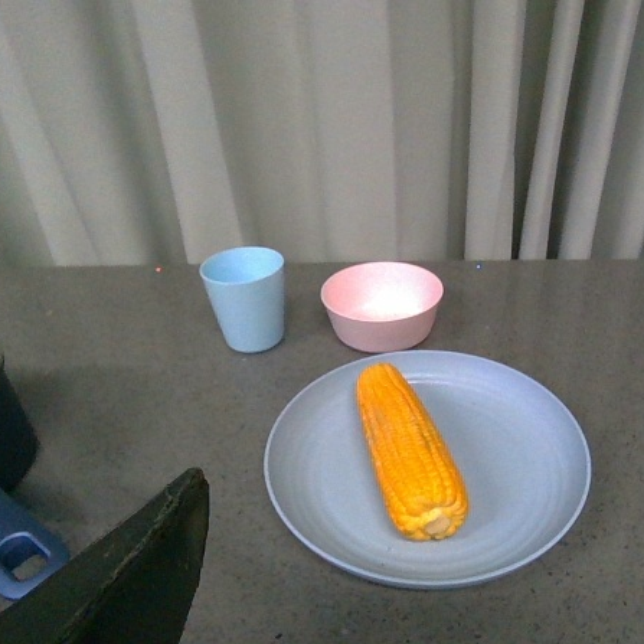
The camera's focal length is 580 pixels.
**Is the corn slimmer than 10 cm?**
yes

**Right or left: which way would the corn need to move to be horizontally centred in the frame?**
left

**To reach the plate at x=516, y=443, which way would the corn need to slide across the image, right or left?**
right

